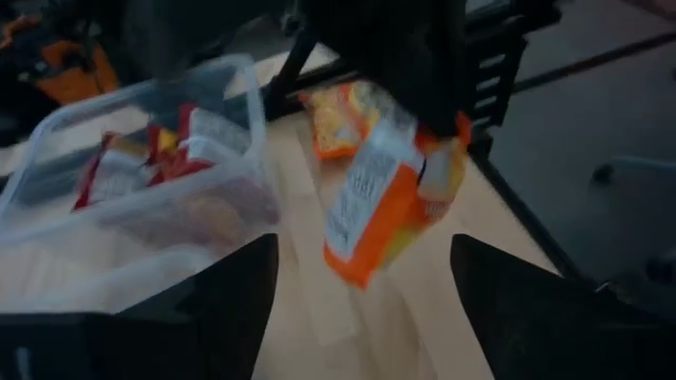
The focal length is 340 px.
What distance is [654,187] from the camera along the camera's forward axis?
1295mm

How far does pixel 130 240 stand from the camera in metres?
0.445

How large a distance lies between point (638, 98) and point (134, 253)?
2.080m

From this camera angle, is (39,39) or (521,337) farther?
(39,39)

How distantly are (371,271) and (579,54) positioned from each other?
2.257 metres

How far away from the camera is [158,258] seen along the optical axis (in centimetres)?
24.8

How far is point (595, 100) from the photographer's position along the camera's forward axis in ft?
5.310

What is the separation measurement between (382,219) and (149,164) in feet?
0.991

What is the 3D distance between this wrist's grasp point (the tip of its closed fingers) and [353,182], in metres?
0.067

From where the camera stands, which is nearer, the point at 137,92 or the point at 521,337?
the point at 521,337

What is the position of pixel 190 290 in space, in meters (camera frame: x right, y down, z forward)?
(-0.030, 0.019, 0.068)

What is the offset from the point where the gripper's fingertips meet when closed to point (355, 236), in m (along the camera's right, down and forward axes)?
(-0.003, 0.002, 0.060)

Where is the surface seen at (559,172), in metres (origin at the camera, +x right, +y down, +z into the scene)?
(0.908, -0.088, 1.409)

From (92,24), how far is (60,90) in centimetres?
186.9

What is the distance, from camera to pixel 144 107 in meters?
0.417

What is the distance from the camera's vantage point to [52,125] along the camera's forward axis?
0.382m

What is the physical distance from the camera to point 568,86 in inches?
67.23

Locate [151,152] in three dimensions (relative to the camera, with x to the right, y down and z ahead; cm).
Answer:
(-20.5, -4.5, 36.9)

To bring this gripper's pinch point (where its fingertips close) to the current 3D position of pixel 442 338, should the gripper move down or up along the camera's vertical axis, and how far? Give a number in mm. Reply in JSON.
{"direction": "down", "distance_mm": 115}

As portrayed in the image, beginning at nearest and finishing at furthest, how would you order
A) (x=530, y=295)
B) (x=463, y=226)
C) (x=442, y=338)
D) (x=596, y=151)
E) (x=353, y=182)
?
(x=530, y=295)
(x=353, y=182)
(x=442, y=338)
(x=463, y=226)
(x=596, y=151)

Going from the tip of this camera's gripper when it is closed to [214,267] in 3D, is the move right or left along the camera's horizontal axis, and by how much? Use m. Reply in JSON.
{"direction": "left", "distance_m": 0.039}

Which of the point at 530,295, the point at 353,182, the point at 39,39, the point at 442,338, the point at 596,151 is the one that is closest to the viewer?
the point at 530,295

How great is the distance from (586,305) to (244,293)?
0.068 meters

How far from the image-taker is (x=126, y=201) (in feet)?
0.973

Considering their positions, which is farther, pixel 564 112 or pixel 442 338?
pixel 564 112

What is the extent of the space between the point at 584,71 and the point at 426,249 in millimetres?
1935

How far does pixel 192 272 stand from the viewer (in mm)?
238
